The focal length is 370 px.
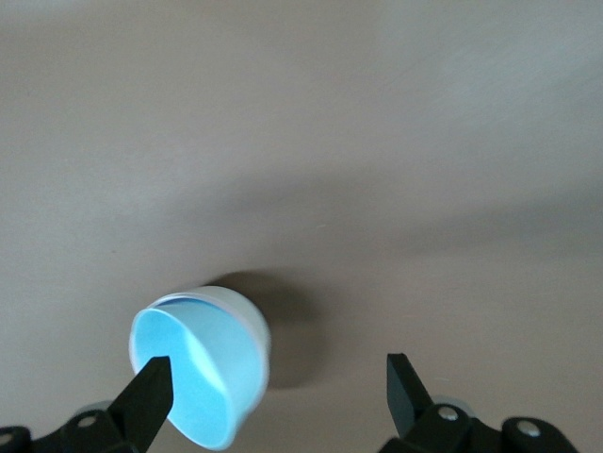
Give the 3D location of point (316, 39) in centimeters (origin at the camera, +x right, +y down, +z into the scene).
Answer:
(0.9, -14.2, 27.3)

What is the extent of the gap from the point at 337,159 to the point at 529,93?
0.141 m

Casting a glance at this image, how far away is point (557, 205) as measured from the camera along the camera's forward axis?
0.263 m

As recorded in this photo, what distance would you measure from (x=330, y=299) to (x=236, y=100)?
0.184 m

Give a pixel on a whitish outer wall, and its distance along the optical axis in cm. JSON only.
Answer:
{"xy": [253, 330], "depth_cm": 30.1}

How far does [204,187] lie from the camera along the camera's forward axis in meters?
0.318

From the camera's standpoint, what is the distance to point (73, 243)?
361mm

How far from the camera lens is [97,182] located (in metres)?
0.340

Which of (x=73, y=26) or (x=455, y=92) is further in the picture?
(x=73, y=26)

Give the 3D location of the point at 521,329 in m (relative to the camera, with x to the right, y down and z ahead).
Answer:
(0.173, 0.081, 0.288)

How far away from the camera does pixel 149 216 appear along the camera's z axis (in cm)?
33.5

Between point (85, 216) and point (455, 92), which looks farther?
point (85, 216)

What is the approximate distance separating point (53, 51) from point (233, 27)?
17.1 cm

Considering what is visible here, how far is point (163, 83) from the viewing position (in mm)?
306

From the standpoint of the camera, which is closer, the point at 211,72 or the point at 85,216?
the point at 211,72

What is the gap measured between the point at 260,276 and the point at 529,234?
0.217 meters

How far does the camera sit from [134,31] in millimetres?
301

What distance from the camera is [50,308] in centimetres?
38.6
